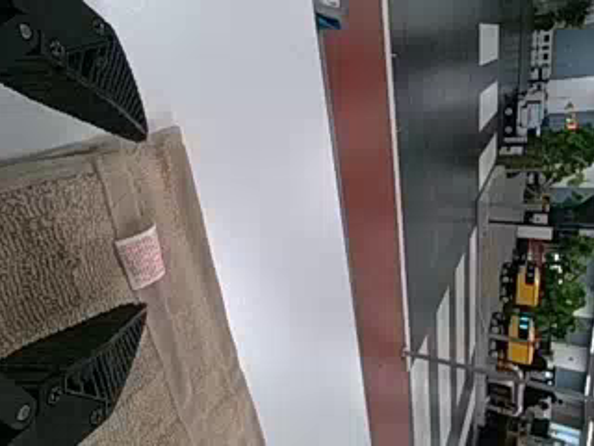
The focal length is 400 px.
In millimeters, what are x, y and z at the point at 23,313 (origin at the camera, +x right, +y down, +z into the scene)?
(-115, 38, 167)

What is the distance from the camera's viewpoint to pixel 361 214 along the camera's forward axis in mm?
2651

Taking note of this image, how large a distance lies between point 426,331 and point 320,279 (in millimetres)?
3968

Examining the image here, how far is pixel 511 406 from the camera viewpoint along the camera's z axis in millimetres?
7549

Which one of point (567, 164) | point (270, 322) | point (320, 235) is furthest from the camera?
point (567, 164)

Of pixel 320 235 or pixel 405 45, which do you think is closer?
pixel 320 235

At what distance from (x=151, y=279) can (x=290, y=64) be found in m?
0.199

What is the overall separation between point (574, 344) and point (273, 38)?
14559 mm

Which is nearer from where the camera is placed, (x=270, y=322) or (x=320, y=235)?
(x=270, y=322)

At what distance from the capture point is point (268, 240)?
0.311 metres

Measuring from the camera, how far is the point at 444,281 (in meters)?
4.527

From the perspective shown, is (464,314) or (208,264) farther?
(464,314)

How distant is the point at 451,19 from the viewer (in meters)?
4.120

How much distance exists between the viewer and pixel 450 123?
430.7 cm

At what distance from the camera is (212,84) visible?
0.250 m

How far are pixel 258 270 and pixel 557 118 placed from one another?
46.480 feet

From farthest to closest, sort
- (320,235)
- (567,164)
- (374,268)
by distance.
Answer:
(567,164) > (374,268) > (320,235)

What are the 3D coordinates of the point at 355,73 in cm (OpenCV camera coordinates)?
(34.3, -87.6, 234.5)

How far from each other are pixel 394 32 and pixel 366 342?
7.304 feet

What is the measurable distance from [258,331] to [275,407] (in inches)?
3.04

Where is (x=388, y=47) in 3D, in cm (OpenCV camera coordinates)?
(62.0, -118.3, 269.1)

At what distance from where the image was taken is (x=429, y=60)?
11.631ft

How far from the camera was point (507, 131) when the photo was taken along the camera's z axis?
8304mm
